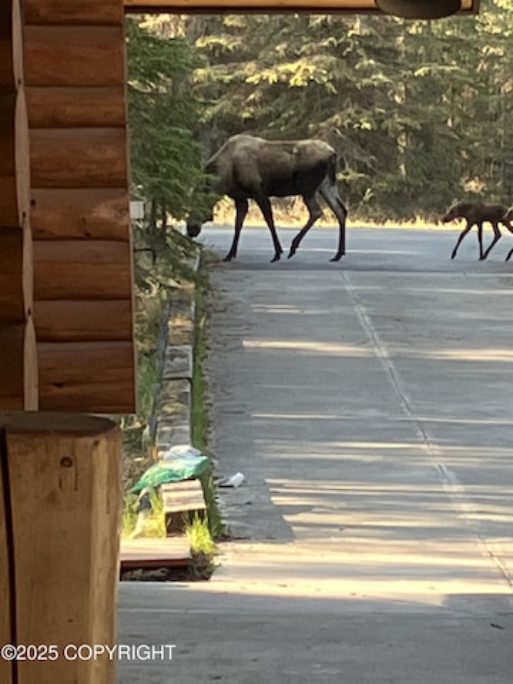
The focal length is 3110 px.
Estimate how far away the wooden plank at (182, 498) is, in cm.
1412.1
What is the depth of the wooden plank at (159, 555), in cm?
1254.7
